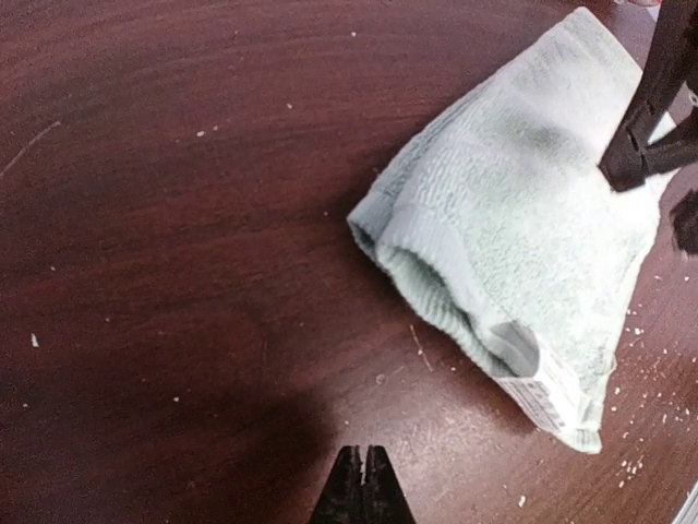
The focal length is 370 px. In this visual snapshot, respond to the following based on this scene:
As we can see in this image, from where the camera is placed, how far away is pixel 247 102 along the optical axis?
0.393ft

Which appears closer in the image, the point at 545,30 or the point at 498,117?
the point at 498,117

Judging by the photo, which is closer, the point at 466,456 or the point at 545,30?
the point at 466,456

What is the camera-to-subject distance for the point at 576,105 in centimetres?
16.4

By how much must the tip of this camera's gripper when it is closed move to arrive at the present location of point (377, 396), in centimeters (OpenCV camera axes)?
(0.5, -1.2, 2.4)

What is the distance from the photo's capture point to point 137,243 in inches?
3.97

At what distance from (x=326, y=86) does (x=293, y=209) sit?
0.177 ft

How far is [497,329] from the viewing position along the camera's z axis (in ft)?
0.373

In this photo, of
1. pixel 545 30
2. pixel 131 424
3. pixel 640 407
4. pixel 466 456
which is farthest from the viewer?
pixel 545 30

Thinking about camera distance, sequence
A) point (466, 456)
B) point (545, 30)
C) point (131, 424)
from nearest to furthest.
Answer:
point (131, 424)
point (466, 456)
point (545, 30)

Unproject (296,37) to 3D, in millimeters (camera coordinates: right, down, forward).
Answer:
(-26, -99, 131)

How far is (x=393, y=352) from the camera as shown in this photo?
121 millimetres

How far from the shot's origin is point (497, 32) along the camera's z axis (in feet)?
0.575

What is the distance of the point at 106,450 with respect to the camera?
8.6 centimetres

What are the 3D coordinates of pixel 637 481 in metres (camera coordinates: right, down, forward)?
(0.173, 0.129, 0.157)

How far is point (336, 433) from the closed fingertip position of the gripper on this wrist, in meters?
0.019

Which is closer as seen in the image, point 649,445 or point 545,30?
point 649,445

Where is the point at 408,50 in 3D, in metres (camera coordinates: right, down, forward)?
(0.023, -0.103, 0.148)

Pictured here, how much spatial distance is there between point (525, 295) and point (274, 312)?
0.087 m

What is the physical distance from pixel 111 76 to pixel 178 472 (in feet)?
0.464

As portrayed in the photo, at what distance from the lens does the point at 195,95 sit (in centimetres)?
11.4

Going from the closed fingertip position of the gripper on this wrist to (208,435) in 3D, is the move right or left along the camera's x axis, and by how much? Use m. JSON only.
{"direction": "left", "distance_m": 0.047}

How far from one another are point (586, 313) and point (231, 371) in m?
0.137

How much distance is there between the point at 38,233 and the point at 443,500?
0.564 feet

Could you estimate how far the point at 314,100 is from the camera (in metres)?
0.128

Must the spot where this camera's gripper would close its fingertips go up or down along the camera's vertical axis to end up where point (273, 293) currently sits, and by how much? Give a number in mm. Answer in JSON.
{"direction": "up", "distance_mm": 47}

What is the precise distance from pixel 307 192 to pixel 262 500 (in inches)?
4.04
